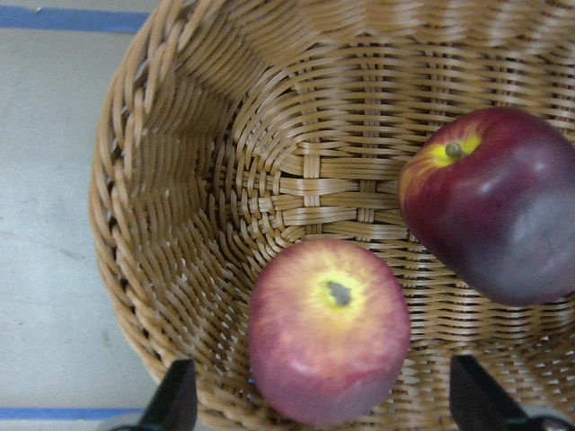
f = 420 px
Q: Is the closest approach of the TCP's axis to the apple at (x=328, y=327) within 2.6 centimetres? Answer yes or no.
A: Yes.
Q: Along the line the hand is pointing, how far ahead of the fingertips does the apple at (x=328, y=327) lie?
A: The apple at (x=328, y=327): 5 millimetres.
